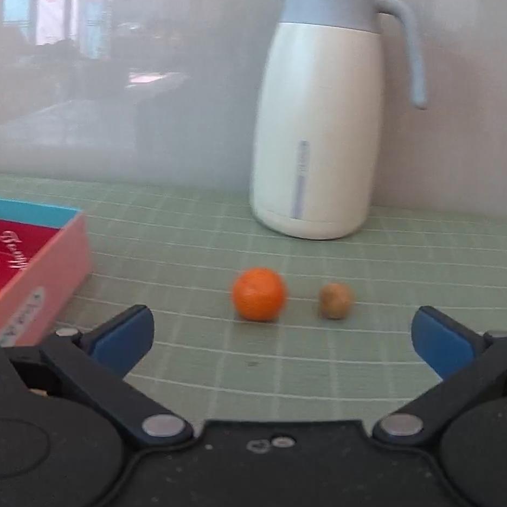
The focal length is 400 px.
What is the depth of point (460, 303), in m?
0.318
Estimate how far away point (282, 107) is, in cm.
36.2
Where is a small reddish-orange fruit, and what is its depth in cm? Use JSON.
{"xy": [258, 295], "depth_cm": 26.7}
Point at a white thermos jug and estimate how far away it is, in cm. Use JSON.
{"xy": [321, 94], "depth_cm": 34.5}
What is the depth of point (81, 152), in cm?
50.1
